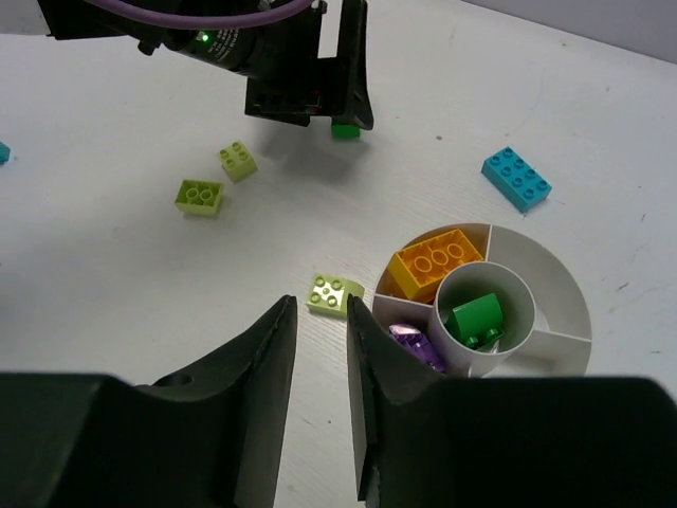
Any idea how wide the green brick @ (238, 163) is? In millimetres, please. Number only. 31
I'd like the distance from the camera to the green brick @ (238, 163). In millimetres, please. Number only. 456
